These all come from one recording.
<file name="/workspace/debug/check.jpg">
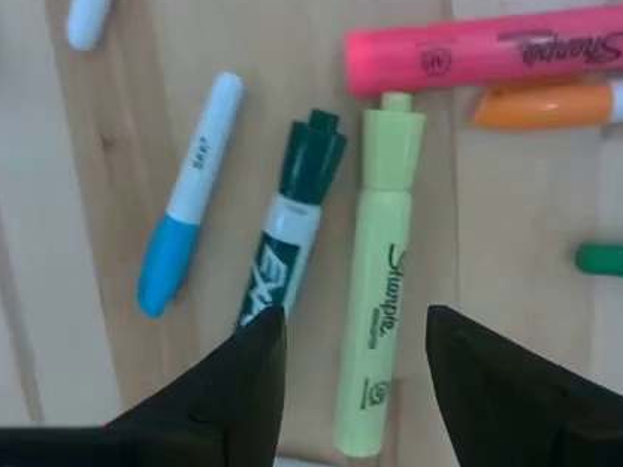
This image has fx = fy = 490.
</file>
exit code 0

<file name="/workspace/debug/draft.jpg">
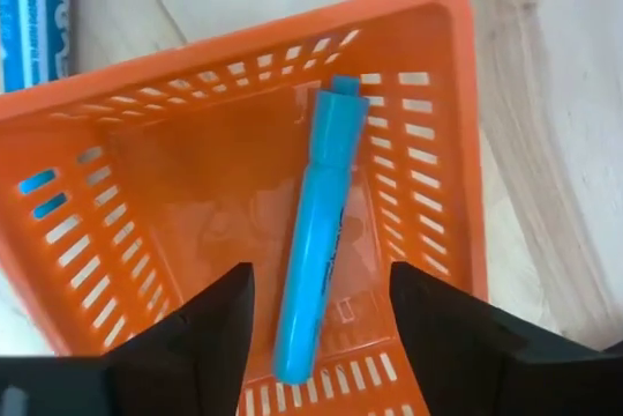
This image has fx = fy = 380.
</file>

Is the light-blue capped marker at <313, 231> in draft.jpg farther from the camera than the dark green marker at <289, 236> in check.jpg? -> no
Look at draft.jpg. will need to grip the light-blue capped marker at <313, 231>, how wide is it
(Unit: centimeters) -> about 1.6 cm
